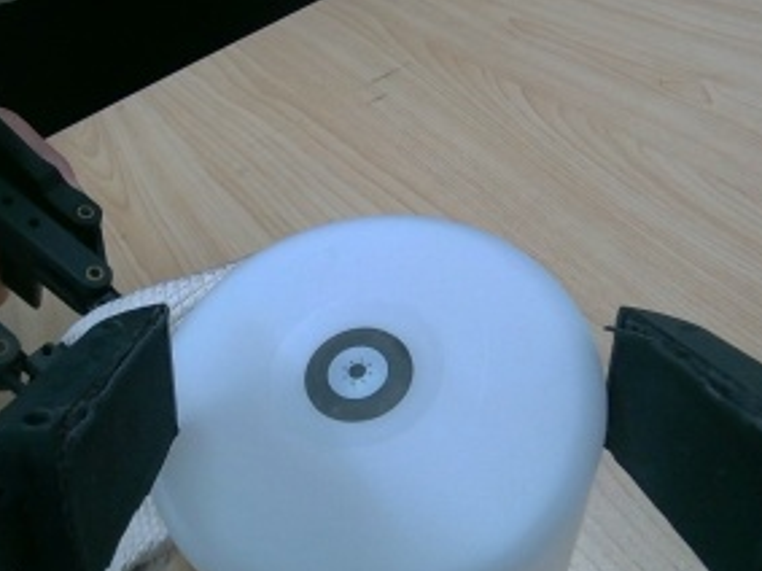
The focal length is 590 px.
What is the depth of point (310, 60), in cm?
43.2
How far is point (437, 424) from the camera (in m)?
0.091
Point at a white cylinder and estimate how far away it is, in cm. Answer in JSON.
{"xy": [375, 480], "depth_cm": 7.5}
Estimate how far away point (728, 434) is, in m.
0.069
